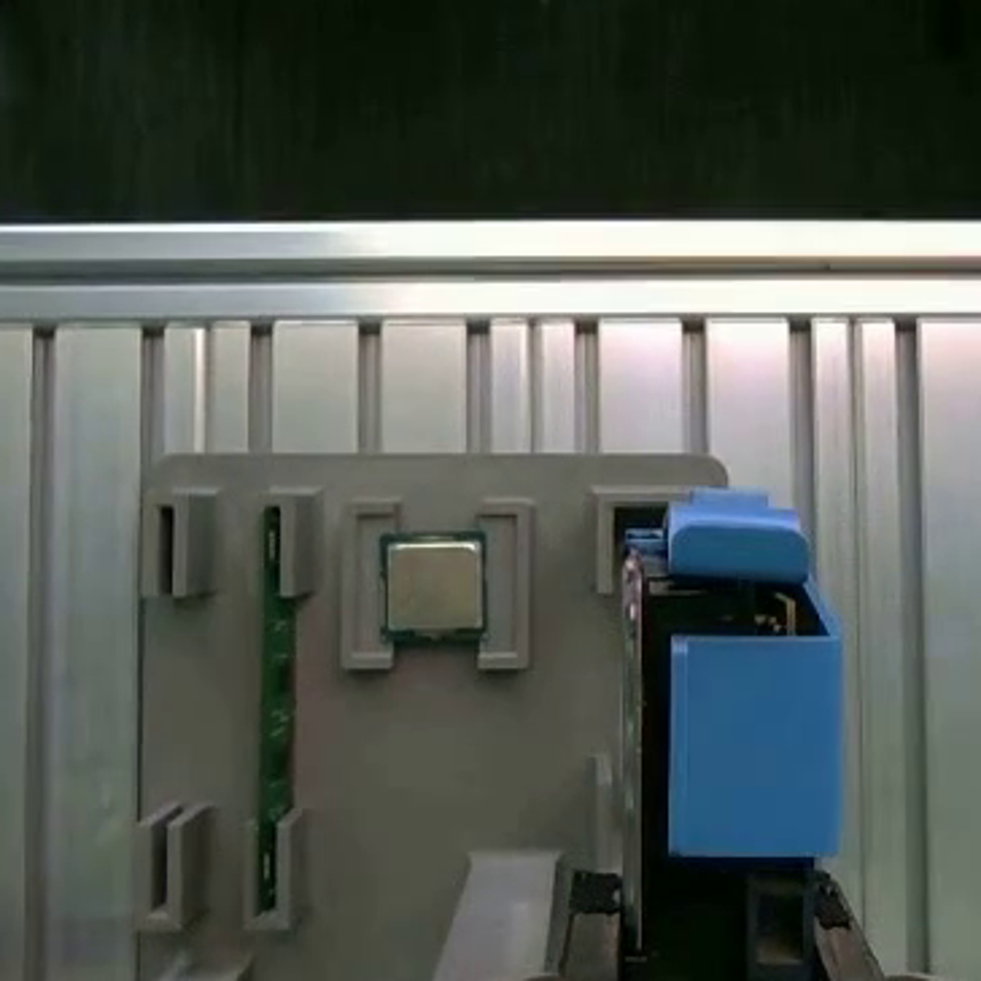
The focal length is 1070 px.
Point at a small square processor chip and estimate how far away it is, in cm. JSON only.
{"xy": [435, 588], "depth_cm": 36.6}
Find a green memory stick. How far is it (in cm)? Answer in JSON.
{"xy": [276, 688], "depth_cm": 35.9}
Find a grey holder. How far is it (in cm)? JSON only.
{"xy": [408, 877], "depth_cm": 37.4}
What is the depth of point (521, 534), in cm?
37.2
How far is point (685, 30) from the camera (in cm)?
122.5
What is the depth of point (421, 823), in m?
0.38
